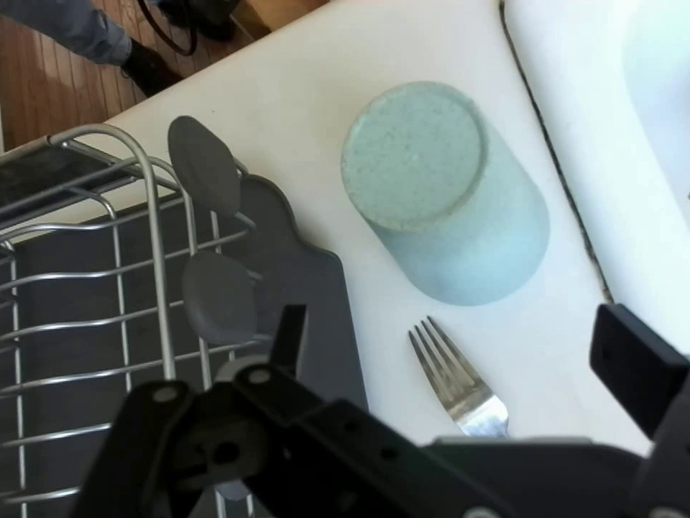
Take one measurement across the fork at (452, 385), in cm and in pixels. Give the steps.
True size ~ 2.7 cm
Endpoints: (437, 398), (474, 369)
Apparent size = sqrt((474 - 437)**2 + (398 - 369)**2) = 47 px
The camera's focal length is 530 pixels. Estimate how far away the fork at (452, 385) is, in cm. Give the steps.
Distance = focal length * true size / apparent size = 530 * 2.7 / 47 = 30.4 cm
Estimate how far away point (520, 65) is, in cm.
30.7
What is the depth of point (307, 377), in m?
0.307
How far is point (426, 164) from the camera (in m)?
0.171
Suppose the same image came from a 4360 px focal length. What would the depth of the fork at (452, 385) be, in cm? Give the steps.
Distance = focal length * true size / apparent size = 4360 * 2.7 / 47 = 250.5 cm
